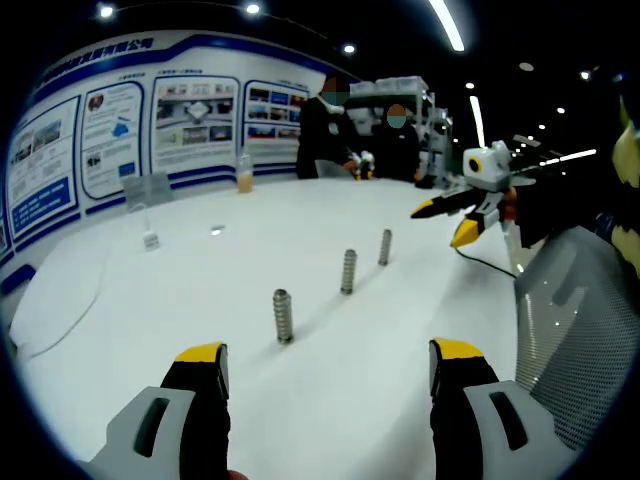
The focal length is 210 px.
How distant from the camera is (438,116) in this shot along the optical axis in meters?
2.512

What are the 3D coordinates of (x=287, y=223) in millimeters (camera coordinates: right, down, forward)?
(-91, -53, 510)

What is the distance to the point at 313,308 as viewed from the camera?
23.7 cm

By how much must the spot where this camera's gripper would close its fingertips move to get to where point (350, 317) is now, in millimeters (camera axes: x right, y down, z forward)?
(25, 22, 110)

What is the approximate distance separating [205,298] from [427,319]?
10.85 inches

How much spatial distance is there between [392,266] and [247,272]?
228mm

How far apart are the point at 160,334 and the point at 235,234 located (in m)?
0.294

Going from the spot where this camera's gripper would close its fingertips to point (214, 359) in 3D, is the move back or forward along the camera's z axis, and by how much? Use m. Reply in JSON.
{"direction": "back", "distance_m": 0.036}

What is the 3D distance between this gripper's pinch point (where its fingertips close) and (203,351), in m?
0.072

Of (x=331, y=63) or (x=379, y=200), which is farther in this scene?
(x=331, y=63)

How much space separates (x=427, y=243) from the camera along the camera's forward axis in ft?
1.416

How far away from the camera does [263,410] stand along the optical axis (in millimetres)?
120

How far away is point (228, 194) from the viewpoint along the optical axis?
0.863 metres

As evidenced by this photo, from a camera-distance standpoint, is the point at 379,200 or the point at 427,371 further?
the point at 379,200

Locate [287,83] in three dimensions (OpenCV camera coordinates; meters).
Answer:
(-0.460, -2.003, 2.040)

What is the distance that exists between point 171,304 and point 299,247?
0.241 metres

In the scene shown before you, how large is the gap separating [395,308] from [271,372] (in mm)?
159

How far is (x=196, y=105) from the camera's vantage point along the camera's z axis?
144.1 cm

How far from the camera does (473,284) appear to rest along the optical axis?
0.281m

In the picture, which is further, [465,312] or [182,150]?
[182,150]

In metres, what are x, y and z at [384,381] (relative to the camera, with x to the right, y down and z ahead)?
(0.051, 0.116, 0.149)

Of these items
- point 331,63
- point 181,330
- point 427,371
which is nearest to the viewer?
point 427,371

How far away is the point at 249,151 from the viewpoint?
2.087 meters

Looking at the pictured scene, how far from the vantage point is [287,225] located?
0.498m

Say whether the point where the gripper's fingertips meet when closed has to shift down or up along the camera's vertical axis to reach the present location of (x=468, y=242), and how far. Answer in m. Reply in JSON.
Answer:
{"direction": "up", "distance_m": 0.062}

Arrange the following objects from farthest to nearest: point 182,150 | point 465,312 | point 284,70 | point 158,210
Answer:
point 284,70
point 182,150
point 158,210
point 465,312

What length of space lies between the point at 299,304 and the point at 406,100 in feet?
8.913
